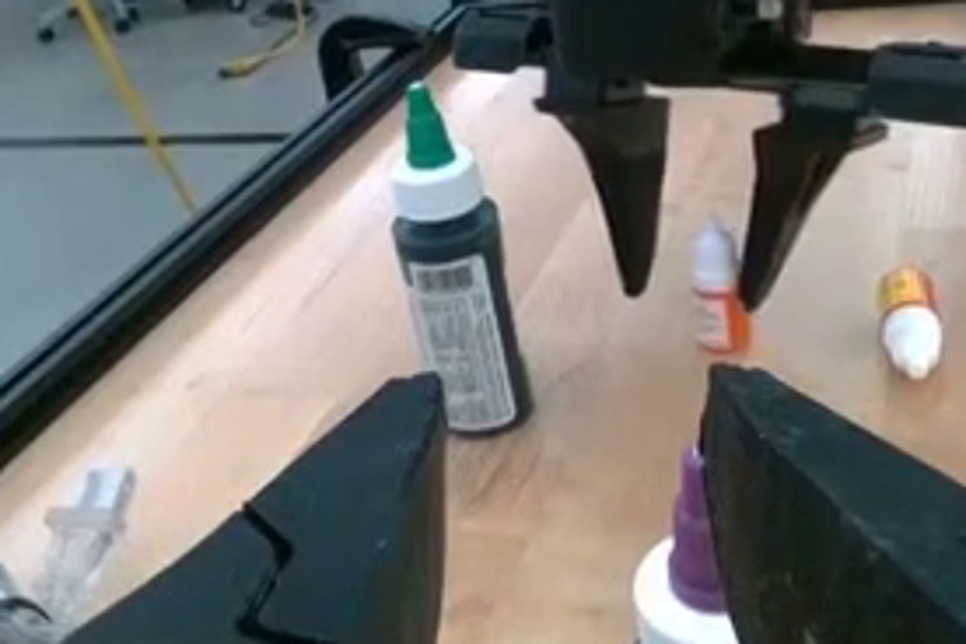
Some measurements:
[INFO] gripper opening for the green-labelled bottle seen at (453, 274) (cm): 3
[INFO] the purple-tipped bottle seen at (691, 607) camera depth (cm): 21
[INFO] the green-labelled bottle seen at (453, 274) size along longest axis (cm): 12
[INFO] the green-labelled bottle seen at (453, 274) depth estimate (cm): 36
